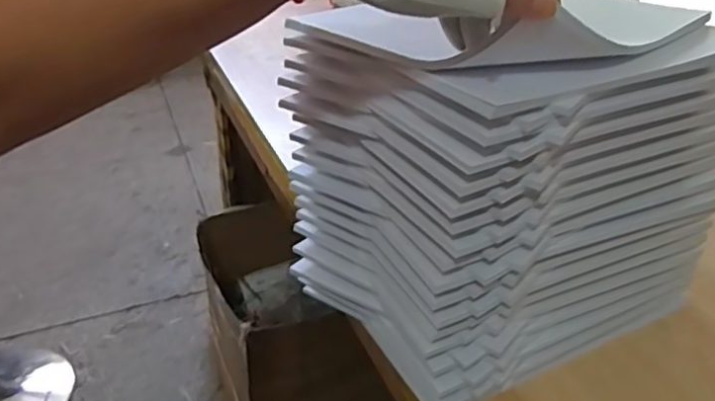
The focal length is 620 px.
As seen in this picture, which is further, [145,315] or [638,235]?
[145,315]

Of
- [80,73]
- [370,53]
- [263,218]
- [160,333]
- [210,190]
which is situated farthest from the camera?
[210,190]

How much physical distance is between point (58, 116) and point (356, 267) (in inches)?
10.01

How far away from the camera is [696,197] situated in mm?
484

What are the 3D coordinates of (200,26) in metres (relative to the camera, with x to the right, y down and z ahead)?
(-0.078, -0.088, 0.321)

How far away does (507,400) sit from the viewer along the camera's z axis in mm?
470

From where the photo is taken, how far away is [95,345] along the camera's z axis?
1.669m

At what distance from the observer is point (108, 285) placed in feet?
6.124

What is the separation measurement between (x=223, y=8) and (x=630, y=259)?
37.6 cm

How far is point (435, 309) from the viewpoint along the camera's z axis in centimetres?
41.5

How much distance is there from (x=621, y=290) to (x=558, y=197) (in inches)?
6.52

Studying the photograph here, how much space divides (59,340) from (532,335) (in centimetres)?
150.9

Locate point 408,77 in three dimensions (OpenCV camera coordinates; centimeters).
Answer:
(3.2, -7.6, 37.8)

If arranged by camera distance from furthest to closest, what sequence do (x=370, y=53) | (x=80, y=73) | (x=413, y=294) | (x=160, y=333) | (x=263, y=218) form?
(x=160, y=333) > (x=263, y=218) > (x=413, y=294) > (x=370, y=53) > (x=80, y=73)

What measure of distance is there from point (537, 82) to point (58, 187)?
232.3 centimetres

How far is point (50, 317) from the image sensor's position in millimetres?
1752

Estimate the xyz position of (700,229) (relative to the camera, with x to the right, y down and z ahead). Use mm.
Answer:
(306, 27, 521)

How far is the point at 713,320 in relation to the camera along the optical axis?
544 millimetres

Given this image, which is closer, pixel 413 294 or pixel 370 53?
pixel 370 53

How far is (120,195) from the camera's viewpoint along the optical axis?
2295 mm

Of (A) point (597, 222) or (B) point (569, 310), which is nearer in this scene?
(A) point (597, 222)

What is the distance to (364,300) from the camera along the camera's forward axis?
20.75 inches

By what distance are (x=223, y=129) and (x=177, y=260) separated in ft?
1.472
